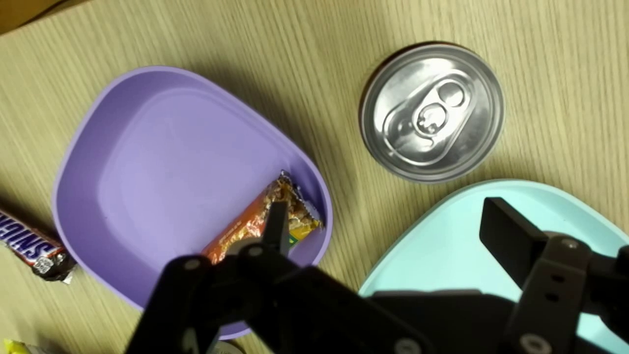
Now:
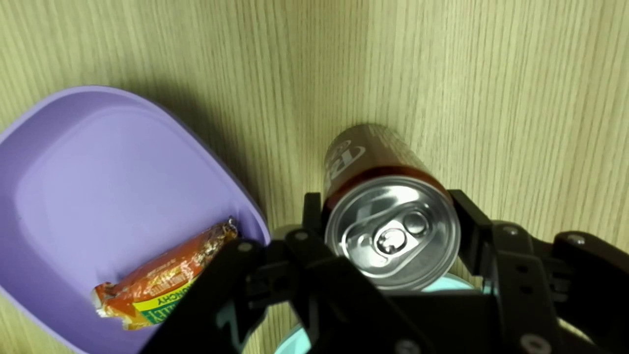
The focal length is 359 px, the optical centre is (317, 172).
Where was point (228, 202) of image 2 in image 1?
[278, 158]
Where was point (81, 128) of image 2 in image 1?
[137, 121]
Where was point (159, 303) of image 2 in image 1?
hidden
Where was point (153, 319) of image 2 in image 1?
hidden
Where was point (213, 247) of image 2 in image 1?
[272, 200]
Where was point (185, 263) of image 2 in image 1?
[249, 223]
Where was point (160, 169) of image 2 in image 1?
[211, 142]
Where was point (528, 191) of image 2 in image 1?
[590, 71]
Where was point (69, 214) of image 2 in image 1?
[144, 204]
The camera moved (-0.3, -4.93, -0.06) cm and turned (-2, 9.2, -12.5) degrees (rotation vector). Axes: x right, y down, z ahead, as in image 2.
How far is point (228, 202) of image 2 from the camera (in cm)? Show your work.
In image 1: (278, 158)
Lens distortion: small
Corrected for the turn = (278, 158) rotated by (2, -9.2, 12.5) degrees = (224, 130)
Disparity in y = 130 - 202 = -72 px
Pixels from centre = 130 - 172 = -42 px
Depth = (focal length * move down - pixels from centre * move ahead) / disparity = (359 * (-4.93) - (-42) * (-0.06)) / (-72) = (-1769.87 - 2.52) / (-72) = -1772.39 / (-72) = 24.6 cm
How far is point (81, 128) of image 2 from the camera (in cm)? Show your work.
In image 1: (137, 121)
Lens distortion: small
Corrected for the turn = (137, 121) rotated by (2, -9.2, 12.5) degrees = (76, 54)
Disparity in y = 54 - 128 = -74 px
Pixels from centre = 54 - 172 = -118 px
Depth = (focal length * move down - pixels from centre * move ahead) / disparity = (359 * (-4.93) - (-118) * (-0.06)) / (-74) = (-1769.87 - 7.08) / (-74) = -1776.95 / (-74) = 24.0 cm
